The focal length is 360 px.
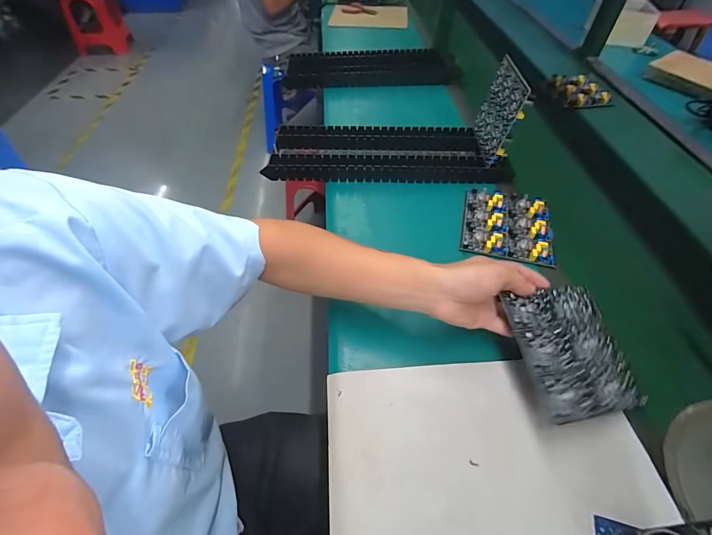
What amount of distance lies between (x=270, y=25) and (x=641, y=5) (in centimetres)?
132.9

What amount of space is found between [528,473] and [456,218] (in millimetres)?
387

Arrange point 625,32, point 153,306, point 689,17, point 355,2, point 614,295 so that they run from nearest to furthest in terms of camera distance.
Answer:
1. point 153,306
2. point 614,295
3. point 625,32
4. point 355,2
5. point 689,17

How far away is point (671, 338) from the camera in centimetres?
52.0

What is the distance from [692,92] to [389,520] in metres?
1.087

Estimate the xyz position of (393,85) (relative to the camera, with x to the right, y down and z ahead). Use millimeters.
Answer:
(90, -441, 868)

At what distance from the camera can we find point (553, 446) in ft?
1.194

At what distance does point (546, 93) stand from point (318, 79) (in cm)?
55.1

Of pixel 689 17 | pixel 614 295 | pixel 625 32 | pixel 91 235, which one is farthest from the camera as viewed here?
pixel 689 17

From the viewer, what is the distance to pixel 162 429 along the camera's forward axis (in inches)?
11.52

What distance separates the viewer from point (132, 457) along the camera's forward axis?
265mm

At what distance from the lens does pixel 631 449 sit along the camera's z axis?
0.355 meters

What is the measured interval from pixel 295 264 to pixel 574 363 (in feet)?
1.043

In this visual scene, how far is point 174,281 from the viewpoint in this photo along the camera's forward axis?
319 millimetres

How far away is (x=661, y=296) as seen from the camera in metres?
0.552

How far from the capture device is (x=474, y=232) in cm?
54.2

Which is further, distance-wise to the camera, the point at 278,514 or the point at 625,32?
the point at 625,32

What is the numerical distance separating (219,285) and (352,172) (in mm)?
337

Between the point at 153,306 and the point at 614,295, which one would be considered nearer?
the point at 153,306

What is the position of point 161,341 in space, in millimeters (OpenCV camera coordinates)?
(-171, 66, 315)

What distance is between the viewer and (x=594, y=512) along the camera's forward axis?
1.073 ft

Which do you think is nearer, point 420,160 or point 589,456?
point 589,456

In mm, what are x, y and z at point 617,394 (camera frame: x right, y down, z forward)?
(270, 131, 369)
